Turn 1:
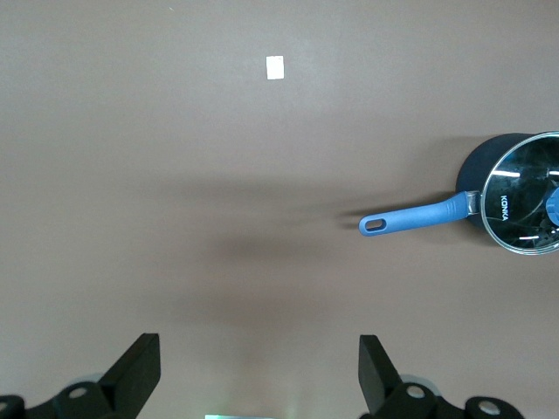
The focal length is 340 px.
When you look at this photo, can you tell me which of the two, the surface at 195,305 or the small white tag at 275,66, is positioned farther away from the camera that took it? Farther: the surface at 195,305
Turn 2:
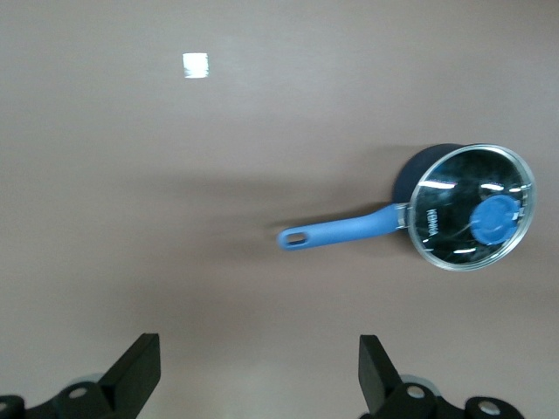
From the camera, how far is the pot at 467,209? Depth: 43.1 centimetres.
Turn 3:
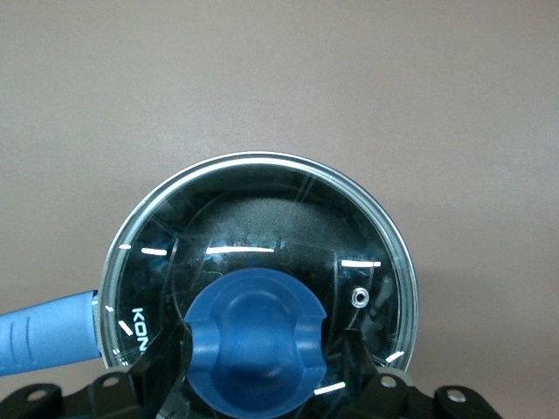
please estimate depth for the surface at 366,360 Roughly 12.4 centimetres.
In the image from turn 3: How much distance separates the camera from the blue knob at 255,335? Maybe 14.1 centimetres.
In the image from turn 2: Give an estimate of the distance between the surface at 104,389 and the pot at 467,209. Around 44.1 centimetres.
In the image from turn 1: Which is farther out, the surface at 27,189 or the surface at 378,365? Probably the surface at 27,189.
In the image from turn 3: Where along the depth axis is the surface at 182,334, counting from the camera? It's about 15.0 centimetres away.
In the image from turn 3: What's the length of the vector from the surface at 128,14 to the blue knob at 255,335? ~26.6 centimetres
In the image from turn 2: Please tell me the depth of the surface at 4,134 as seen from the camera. Maybe 45.7 centimetres.
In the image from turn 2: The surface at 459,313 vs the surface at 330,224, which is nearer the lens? The surface at 330,224 is closer to the camera.
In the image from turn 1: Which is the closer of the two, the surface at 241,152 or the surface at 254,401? The surface at 241,152, it seems.
